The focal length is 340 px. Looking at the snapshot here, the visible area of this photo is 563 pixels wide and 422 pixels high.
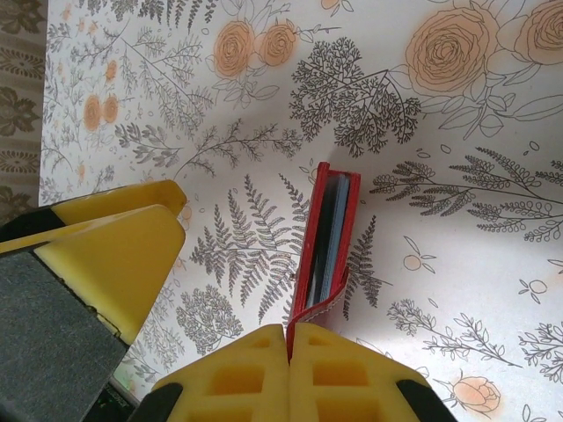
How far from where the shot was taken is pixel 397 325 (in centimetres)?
17.9

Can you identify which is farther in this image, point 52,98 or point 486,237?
point 52,98

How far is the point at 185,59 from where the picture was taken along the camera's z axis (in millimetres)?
278

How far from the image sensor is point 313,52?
8.10 inches

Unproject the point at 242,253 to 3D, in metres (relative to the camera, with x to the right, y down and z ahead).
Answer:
(-0.030, 0.030, 0.244)

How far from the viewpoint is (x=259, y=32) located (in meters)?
0.231

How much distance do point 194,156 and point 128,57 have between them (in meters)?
0.141

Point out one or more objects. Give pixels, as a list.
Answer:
- card holder (308, 255)

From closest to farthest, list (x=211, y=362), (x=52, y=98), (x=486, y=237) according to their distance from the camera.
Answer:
(x=211, y=362) < (x=486, y=237) < (x=52, y=98)

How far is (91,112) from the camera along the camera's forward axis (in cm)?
37.6

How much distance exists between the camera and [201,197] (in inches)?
10.58

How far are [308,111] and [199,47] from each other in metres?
0.120

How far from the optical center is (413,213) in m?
0.173

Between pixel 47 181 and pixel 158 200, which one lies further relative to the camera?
pixel 47 181

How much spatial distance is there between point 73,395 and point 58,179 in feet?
1.384

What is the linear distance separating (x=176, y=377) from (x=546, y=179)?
0.512ft

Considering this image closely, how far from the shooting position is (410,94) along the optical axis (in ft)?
0.567

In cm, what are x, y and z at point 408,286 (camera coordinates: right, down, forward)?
(6.4, 3.9, 17.5)
